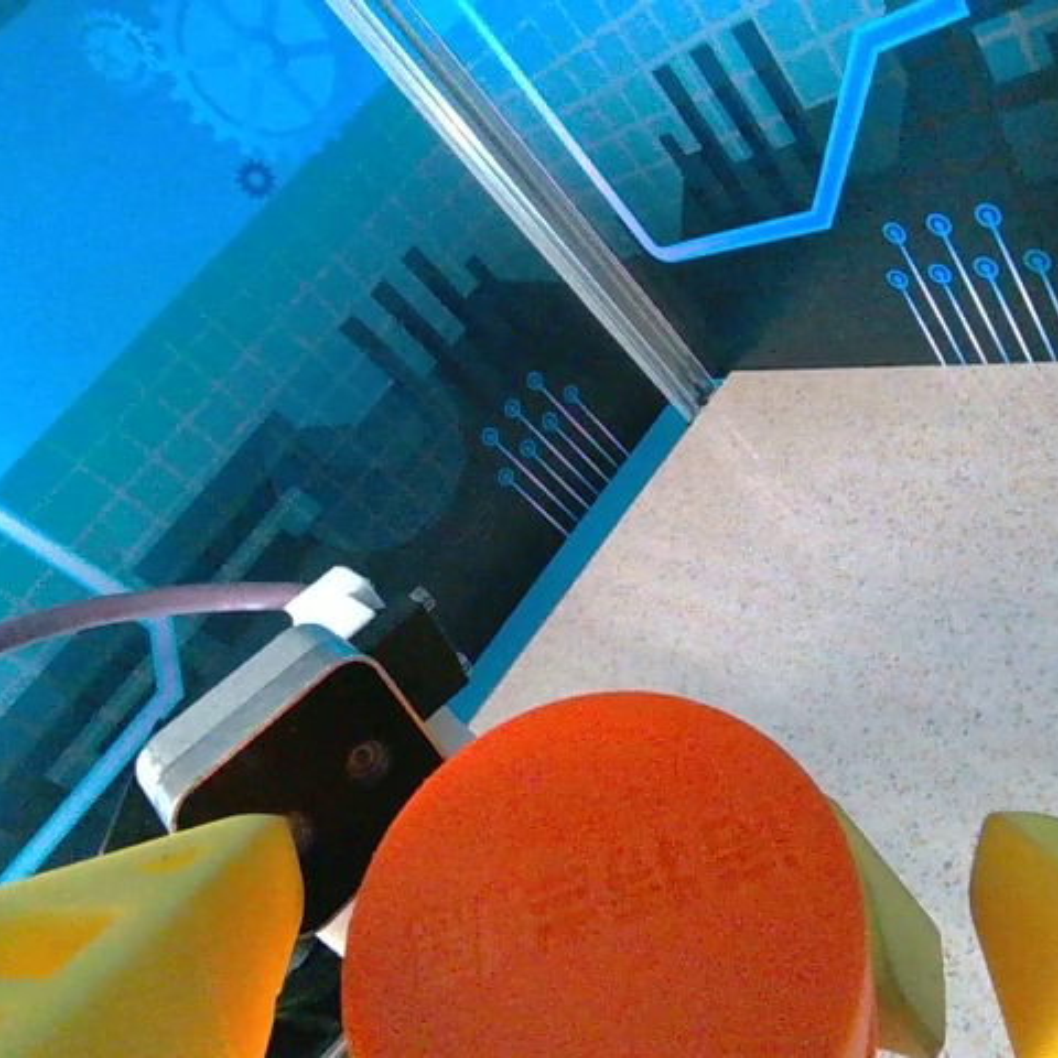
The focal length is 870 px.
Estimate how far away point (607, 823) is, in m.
0.084
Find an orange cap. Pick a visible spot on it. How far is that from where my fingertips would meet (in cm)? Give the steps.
Where the fingertips would meet: pixel (633, 858), depth: about 9.3 cm
Orange cap: pixel (624, 876), depth: about 8.0 cm
Forward = object depth - fingertip depth = 8.0 - 9.3 = -1.3 cm
Right of the fingertips: about -0.1 cm
Down from the fingertips: about -0.3 cm
Total distance = sqrt(forward^2 + right^2 + down^2) = sqrt((-1.3)^2 + (-0.1)^2 + (-0.3)^2) = 1.3 cm
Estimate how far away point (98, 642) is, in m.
0.680
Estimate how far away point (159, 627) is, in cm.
70.3
